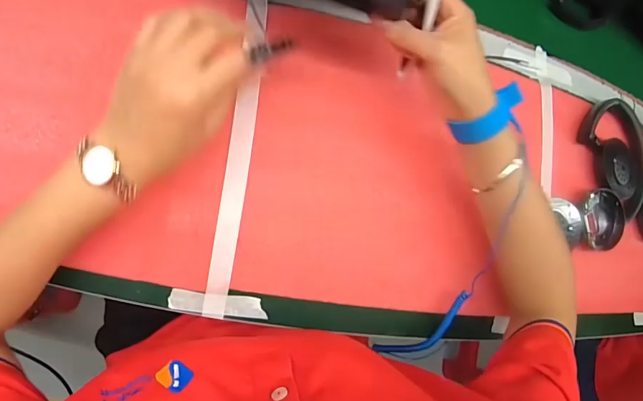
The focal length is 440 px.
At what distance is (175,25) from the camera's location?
25.0 centimetres

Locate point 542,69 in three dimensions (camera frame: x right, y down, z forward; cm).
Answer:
(28.9, -15.2, 48.5)

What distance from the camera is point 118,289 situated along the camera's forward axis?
1.135 ft

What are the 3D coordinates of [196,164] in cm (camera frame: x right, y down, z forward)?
(-10.5, -3.1, 36.0)

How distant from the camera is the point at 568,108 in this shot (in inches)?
19.38

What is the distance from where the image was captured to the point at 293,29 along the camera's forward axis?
0.39 m

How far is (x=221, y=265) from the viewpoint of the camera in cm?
37.0

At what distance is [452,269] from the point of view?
17.06 inches

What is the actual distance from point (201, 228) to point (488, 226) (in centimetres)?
25.5

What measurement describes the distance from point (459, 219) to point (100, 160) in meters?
0.34

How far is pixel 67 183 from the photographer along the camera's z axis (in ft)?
0.86

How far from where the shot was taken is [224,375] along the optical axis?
0.944 ft

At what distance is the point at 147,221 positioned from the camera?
34.3cm

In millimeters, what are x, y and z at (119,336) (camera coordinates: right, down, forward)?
(-232, 168, 468)
